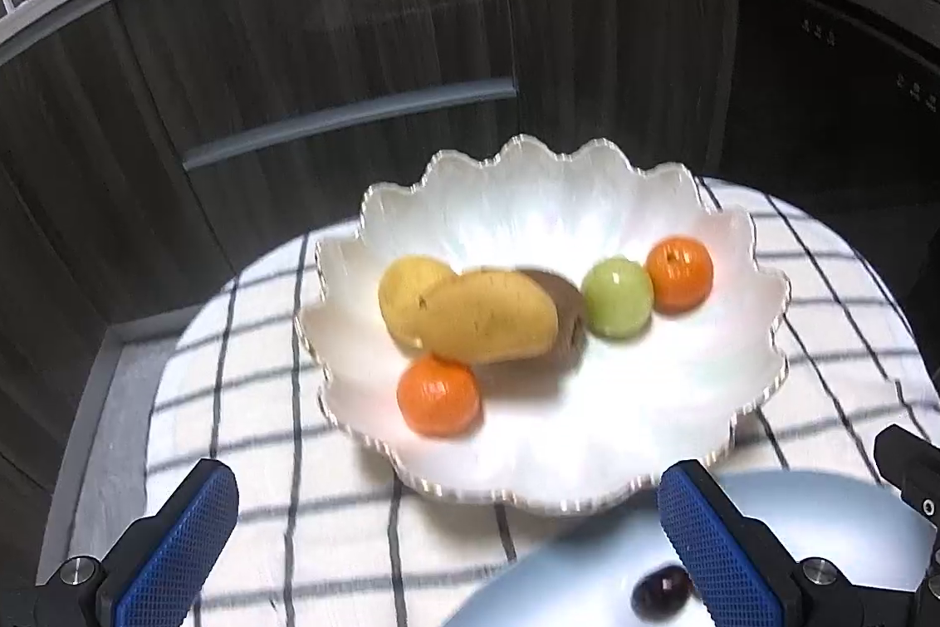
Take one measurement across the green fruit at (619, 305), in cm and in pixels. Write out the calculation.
Real size ≈ 5.2 cm
Edges: (610, 257), (626, 338)
Size in the image = √((626 − 610)² + (338 − 257)²) = 83 px
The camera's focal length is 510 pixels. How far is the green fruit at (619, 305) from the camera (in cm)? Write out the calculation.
Distance from the camera = focal length × real size / size in the image = 510 × 5.2 / 83 = 32.0 cm
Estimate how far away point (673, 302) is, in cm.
31.2
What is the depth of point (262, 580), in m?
0.246
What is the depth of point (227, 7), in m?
0.618
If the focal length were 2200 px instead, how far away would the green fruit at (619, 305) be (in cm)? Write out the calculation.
Distance from the camera = focal length × real size / size in the image = 2200 × 5.2 / 83 = 137.8 cm
